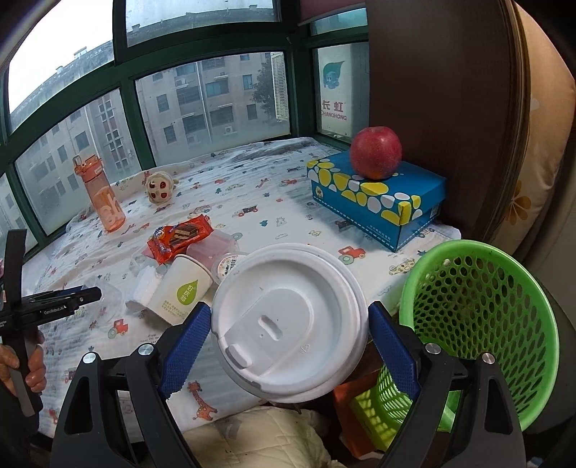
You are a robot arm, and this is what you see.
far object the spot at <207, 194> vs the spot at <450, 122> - the spot at <207, 194>
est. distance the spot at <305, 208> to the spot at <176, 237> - 25.1 centimeters
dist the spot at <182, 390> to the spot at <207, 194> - 46.6 centimeters
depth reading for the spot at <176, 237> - 30.7 centimeters
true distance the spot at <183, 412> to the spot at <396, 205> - 35.6 centimeters
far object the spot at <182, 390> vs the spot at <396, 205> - the spot at <396, 205>
